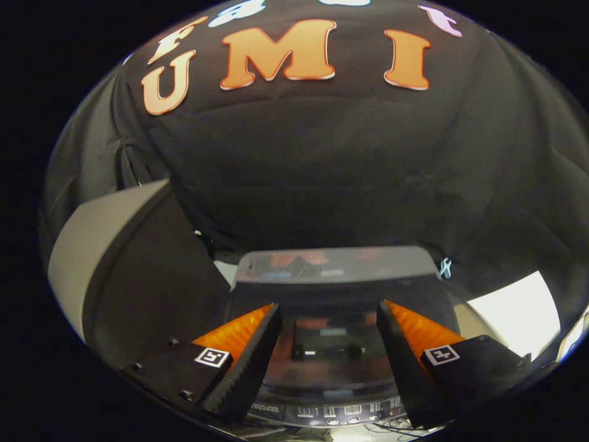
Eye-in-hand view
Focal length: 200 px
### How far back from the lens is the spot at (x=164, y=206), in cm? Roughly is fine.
Around 22 cm.

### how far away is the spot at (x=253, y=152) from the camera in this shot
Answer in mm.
I'd say 671 mm.

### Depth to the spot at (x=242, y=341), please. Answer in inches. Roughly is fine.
Approximately 4 in.

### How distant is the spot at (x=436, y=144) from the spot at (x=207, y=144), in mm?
Estimated: 875 mm.

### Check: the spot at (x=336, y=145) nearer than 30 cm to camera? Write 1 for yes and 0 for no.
0

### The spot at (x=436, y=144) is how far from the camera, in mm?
Its depth is about 546 mm.

